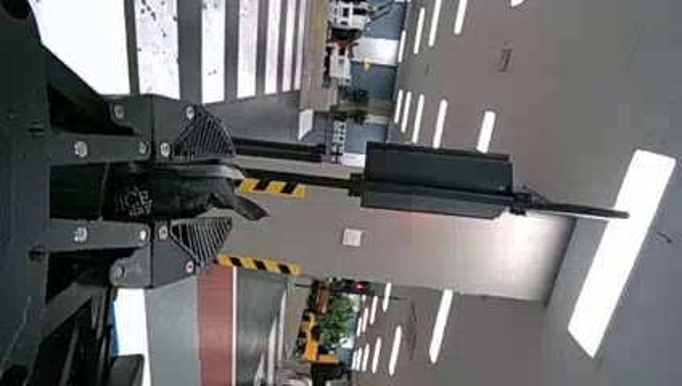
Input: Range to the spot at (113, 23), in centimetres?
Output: 46.3 cm.
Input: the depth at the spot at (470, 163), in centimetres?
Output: 163.7 cm.
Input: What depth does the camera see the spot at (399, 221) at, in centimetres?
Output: 240.5 cm.
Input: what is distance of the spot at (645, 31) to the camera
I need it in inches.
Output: 78.1 in.
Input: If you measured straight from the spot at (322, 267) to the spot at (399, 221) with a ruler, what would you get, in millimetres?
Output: 657 mm.
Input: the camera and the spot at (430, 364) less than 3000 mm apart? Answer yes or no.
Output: No.
